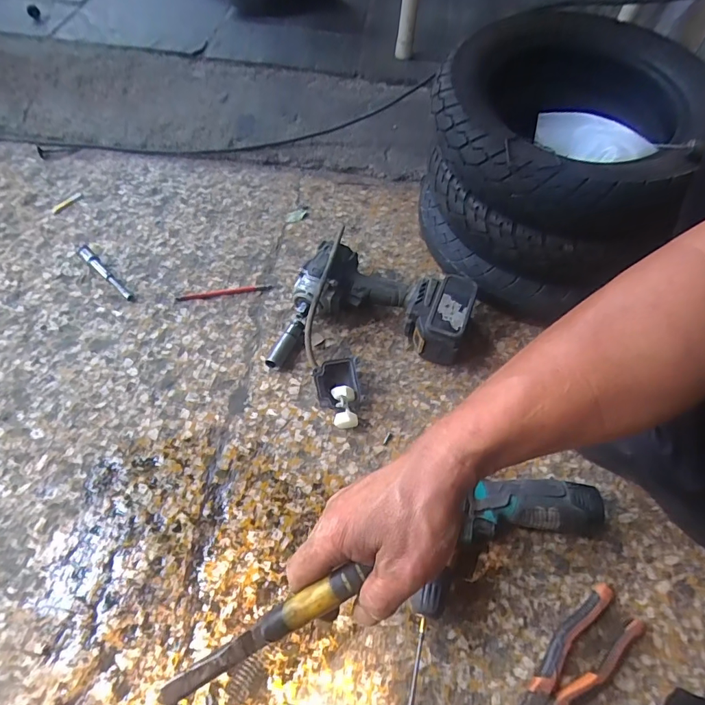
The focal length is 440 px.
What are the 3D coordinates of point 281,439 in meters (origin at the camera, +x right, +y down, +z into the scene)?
(-0.090, 0.110, 0.550)

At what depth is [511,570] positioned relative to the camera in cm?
48.2

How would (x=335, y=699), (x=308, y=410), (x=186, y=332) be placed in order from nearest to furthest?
(x=335, y=699) < (x=308, y=410) < (x=186, y=332)

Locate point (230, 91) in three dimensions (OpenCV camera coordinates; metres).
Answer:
(-0.231, -0.492, 0.821)

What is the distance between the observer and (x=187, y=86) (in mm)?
824

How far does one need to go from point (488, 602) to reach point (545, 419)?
307 mm

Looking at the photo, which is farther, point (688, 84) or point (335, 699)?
point (688, 84)

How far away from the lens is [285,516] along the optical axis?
0.502m

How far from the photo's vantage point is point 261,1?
0.939 m

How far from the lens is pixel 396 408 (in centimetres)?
58.0

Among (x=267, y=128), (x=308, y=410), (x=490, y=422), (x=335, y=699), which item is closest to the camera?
(x=490, y=422)

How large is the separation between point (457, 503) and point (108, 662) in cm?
40.4

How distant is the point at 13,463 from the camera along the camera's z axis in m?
0.517

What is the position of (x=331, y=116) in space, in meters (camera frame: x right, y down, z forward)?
(-0.039, -0.435, 0.803)

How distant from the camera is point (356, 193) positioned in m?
0.793

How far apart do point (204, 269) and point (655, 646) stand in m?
0.737

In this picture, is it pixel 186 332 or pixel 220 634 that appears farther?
pixel 186 332

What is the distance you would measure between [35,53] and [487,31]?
846 mm

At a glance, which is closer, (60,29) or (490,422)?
(490,422)

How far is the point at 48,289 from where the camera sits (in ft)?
2.142

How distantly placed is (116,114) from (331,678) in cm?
96.1

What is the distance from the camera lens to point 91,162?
0.804 m

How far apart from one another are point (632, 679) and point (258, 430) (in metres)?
0.474
